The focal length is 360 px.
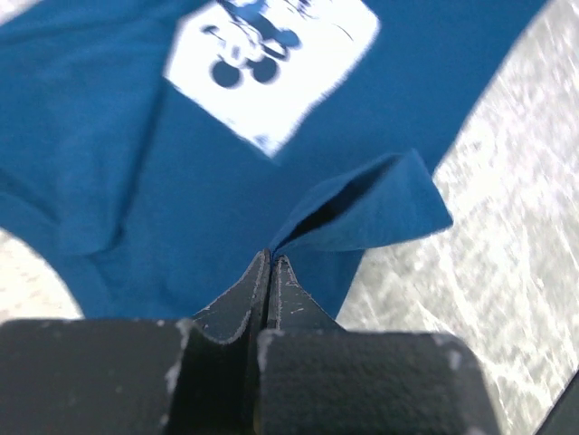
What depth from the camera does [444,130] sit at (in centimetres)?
32.6

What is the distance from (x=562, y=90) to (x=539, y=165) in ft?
0.299

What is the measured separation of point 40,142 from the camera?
0.259 metres

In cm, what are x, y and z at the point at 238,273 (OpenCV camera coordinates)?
(-3.9, 4.1, 27.5)

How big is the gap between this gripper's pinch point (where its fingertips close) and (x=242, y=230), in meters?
0.135

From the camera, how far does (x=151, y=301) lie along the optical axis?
260 mm

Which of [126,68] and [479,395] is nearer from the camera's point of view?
[479,395]

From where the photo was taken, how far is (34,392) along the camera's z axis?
0.030 meters

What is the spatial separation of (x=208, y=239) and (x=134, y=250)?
2.16 inches

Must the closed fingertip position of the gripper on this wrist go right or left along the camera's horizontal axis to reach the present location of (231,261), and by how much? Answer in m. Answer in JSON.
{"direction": "left", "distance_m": 0.038}

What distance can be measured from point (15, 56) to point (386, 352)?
1.146 feet

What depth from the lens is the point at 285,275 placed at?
11.6cm

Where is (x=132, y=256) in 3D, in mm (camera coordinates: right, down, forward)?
(-116, 27, 263)

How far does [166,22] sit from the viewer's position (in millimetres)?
291

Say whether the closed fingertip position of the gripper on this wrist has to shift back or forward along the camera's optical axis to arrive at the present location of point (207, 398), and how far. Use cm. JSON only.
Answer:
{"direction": "back", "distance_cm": 10.1}

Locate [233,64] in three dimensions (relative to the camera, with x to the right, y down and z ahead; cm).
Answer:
(-4.7, -13.3, 30.4)

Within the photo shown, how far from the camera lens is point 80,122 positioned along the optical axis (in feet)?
0.860

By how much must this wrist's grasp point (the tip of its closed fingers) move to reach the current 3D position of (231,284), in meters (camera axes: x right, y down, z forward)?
(-0.038, 0.032, 0.123)

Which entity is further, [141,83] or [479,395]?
[141,83]

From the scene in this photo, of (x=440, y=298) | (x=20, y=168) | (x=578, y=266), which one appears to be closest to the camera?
(x=20, y=168)

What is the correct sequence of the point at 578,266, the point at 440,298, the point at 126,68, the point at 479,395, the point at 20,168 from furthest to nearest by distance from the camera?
1. the point at 578,266
2. the point at 440,298
3. the point at 126,68
4. the point at 20,168
5. the point at 479,395

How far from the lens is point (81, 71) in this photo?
0.272m

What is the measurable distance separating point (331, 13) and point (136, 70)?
18.5 centimetres

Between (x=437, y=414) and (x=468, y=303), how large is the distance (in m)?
0.318

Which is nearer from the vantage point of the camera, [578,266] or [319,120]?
[319,120]

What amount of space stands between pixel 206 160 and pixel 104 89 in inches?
3.70

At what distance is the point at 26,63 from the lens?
268 mm
